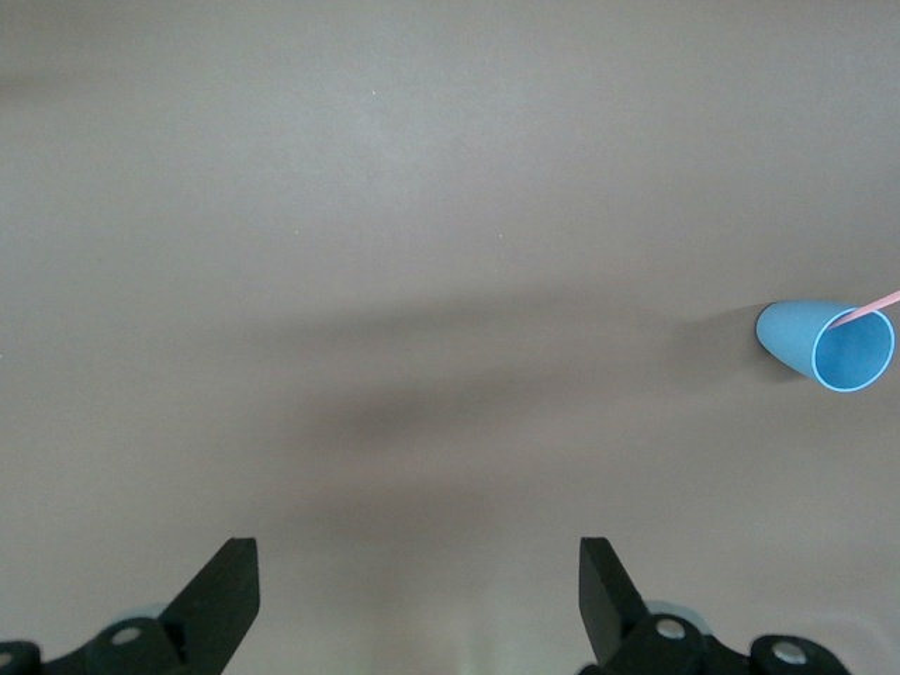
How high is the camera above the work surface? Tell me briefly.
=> The camera is at 52.9 cm.
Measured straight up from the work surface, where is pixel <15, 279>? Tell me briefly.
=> Its height is 0.0 cm.
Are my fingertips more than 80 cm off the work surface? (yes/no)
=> No
